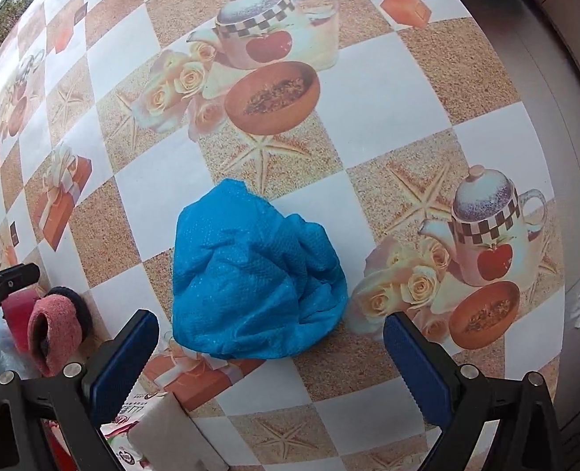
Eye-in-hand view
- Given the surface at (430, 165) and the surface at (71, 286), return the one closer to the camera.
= surface at (430, 165)
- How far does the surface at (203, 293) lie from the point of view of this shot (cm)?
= 9.8
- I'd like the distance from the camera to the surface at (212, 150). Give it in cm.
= 13.9
